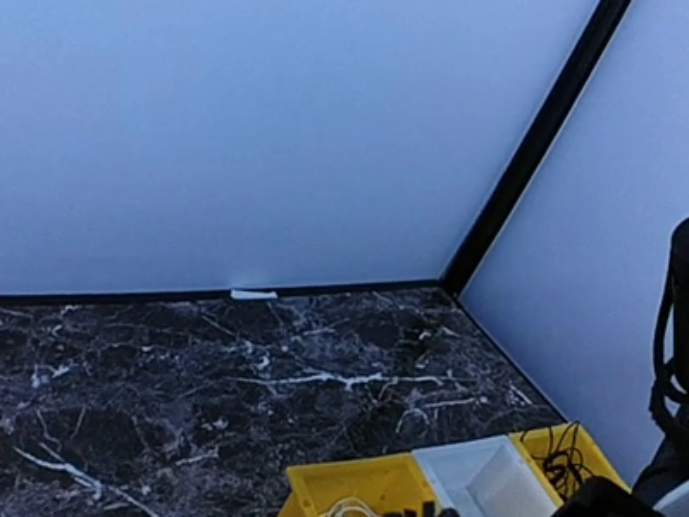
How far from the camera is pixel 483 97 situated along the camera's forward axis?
29.44 inches

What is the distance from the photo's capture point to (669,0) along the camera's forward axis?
2.225ft

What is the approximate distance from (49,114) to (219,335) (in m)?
0.292

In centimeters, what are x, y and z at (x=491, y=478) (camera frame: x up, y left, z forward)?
(-22.1, -14.3, 55.1)

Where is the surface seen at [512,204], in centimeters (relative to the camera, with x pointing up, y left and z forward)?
(8.4, -26.4, 90.1)

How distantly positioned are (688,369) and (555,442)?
0.441 metres

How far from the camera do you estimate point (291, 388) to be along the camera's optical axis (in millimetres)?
614

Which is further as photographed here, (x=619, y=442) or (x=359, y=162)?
(x=619, y=442)

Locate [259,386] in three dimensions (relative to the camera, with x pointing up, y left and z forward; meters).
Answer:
(-0.132, 0.089, 0.599)

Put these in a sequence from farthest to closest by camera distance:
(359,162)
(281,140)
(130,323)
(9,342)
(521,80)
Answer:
1. (521,80)
2. (359,162)
3. (281,140)
4. (130,323)
5. (9,342)

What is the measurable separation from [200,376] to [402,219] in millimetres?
376

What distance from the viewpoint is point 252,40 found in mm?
537

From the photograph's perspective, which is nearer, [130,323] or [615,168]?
[130,323]

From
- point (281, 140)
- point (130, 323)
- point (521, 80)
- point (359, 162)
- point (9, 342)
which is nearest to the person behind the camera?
point (9, 342)

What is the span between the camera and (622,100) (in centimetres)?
75.3

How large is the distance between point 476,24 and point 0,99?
528 millimetres

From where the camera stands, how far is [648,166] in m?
0.727

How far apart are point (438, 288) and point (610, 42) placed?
46.1cm

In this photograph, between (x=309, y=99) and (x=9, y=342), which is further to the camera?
(x=309, y=99)

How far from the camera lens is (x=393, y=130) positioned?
2.320 ft

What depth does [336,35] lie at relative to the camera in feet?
1.902

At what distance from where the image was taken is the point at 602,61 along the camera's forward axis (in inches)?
30.48

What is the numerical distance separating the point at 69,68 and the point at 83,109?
0.142 feet
